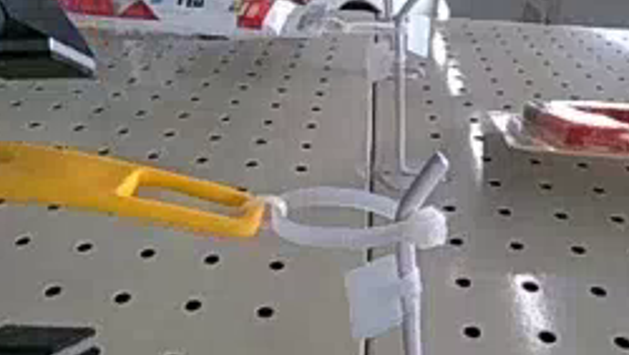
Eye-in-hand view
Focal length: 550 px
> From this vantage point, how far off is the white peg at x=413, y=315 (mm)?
Its depth is about 127 mm.
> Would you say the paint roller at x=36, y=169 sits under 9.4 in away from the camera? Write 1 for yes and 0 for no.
1
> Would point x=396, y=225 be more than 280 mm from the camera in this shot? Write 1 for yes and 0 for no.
0
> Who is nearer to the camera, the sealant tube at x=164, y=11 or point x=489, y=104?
Pretty sure it's the sealant tube at x=164, y=11.
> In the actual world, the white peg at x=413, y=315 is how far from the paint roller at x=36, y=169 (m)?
Around 0.093 m.
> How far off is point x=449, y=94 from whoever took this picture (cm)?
42.7 cm or so.
